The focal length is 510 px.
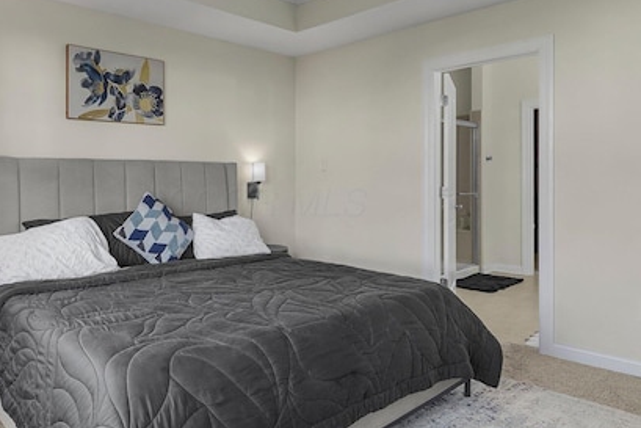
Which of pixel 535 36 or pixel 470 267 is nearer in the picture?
pixel 535 36

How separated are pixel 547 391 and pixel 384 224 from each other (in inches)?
75.4

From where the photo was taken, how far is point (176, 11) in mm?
3616

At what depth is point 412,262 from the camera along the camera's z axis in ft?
14.4

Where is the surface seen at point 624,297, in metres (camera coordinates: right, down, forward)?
(1.85, 0.51, 3.38)

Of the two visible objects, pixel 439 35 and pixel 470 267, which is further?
pixel 470 267

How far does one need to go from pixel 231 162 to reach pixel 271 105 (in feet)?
2.54

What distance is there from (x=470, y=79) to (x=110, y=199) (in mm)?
5048

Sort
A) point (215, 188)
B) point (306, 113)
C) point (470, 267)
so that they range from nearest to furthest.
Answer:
point (215, 188) → point (306, 113) → point (470, 267)

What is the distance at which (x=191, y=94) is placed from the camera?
13.7 ft

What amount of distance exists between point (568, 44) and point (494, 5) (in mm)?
610

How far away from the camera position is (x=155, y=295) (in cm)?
240

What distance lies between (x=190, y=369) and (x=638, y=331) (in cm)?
290

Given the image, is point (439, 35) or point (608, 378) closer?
point (608, 378)

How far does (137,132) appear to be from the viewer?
382cm

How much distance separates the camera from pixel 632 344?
11.0ft

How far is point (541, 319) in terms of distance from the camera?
368cm

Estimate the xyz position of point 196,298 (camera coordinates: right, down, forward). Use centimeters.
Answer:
(-59, 40, 236)

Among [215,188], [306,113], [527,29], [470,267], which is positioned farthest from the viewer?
[470,267]

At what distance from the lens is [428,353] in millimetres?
2448

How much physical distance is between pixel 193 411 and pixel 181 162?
112 inches

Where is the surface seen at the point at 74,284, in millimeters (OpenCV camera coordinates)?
(-1295, 371, 2564)

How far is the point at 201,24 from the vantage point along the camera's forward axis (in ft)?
12.9
